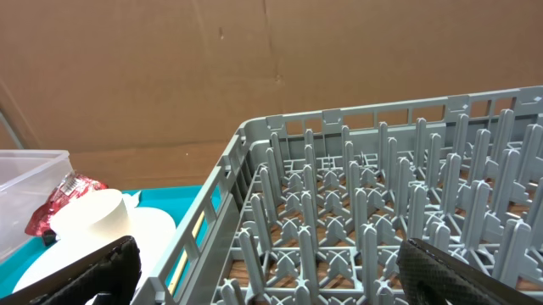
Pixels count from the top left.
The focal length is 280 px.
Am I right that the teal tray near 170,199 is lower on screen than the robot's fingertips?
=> no
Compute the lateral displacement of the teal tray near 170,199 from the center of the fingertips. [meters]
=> left: 0.171 meters
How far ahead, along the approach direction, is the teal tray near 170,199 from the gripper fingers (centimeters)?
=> around 32.3 centimeters
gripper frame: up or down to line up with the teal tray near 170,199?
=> down
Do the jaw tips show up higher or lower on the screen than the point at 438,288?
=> higher
